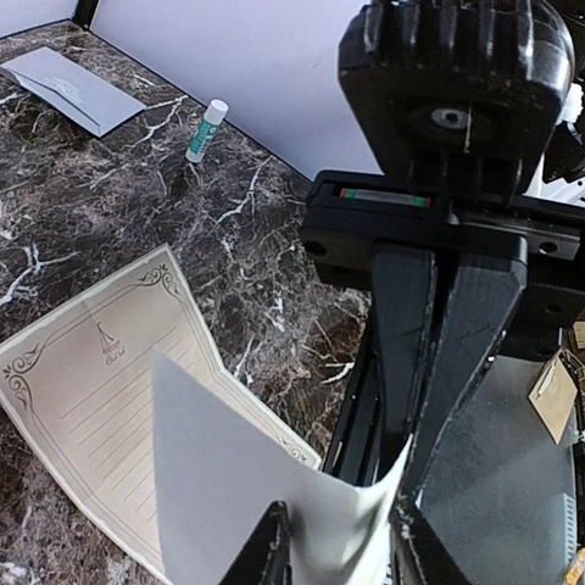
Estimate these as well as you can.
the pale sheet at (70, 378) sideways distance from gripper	7 in to the left
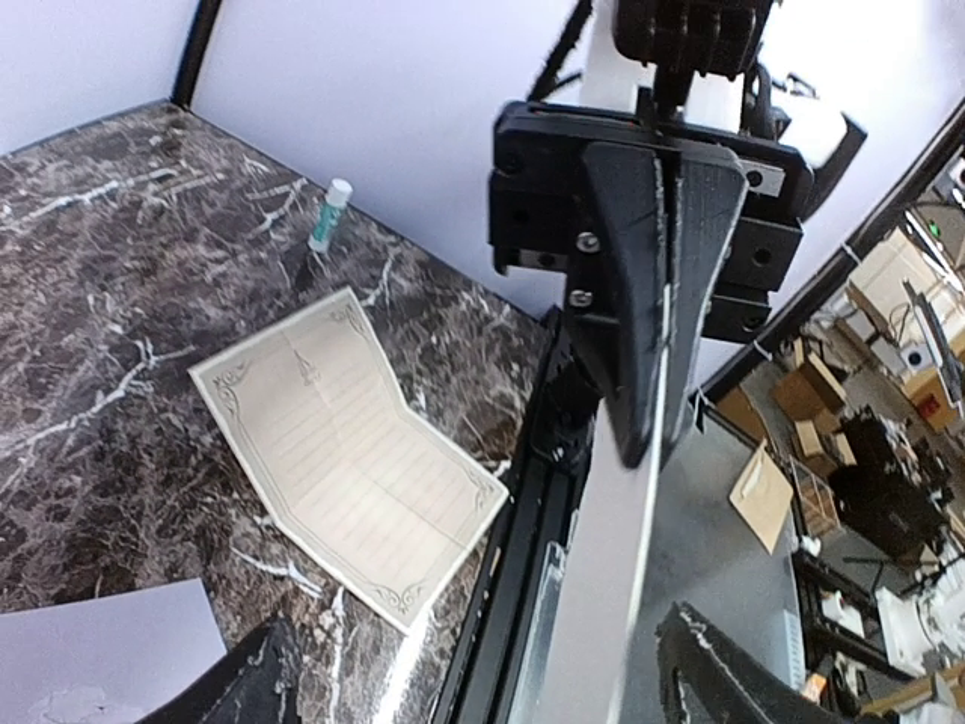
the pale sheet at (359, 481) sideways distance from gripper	4 in to the left
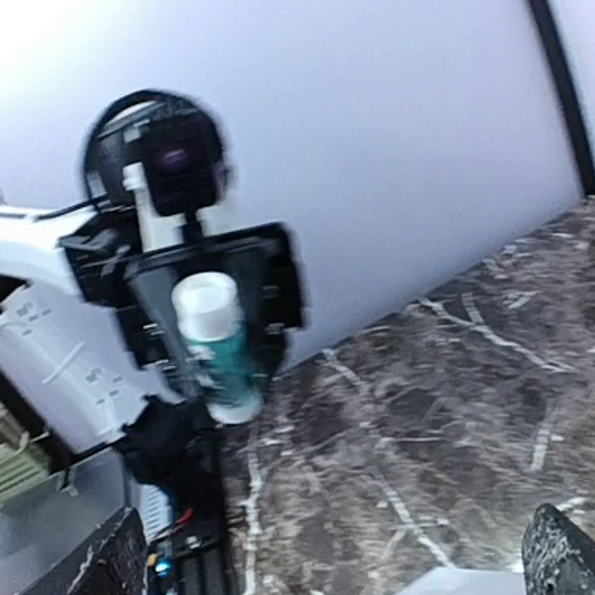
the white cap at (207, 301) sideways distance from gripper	2 in to the left
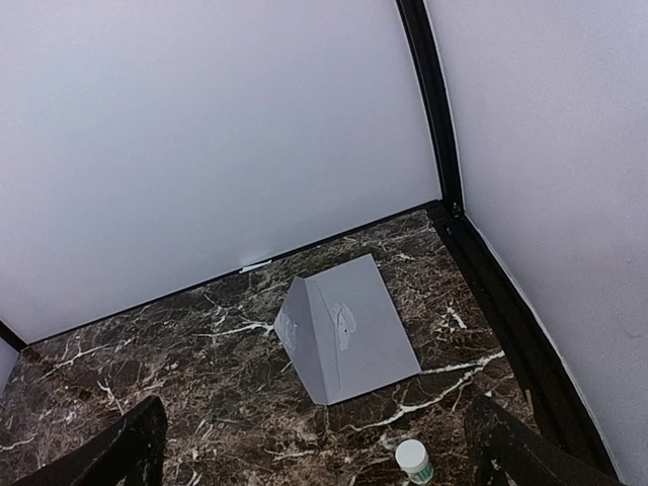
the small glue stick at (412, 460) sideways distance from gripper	3 in to the right
